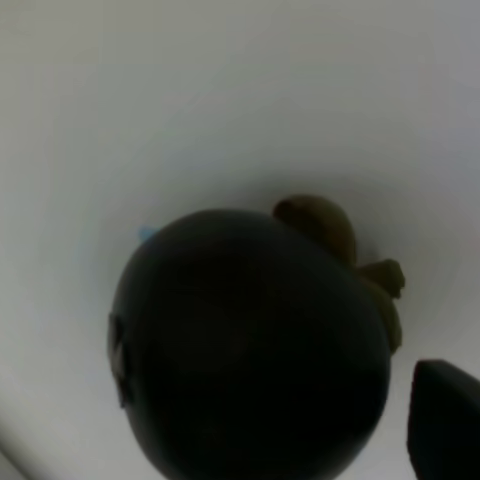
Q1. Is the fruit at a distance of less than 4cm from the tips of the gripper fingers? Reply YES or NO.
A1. YES

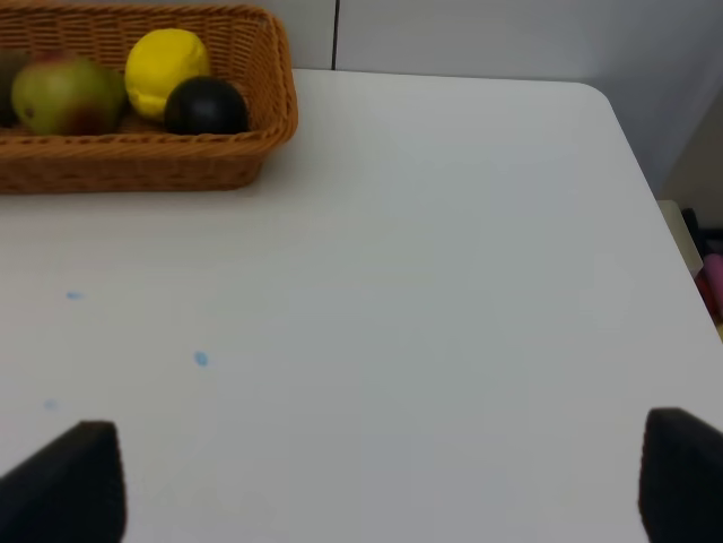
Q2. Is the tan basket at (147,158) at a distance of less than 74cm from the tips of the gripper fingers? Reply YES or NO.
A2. YES

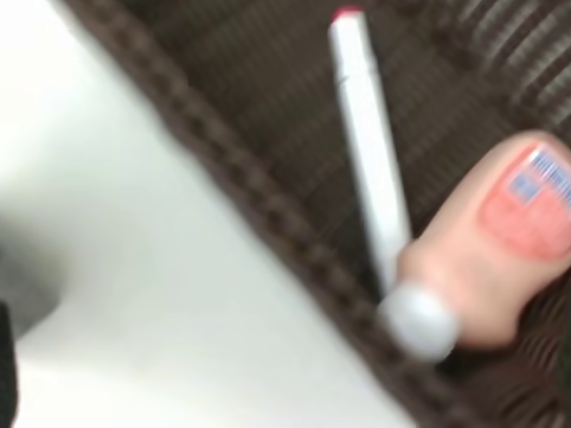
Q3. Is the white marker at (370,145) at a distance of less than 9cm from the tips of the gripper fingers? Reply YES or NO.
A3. NO

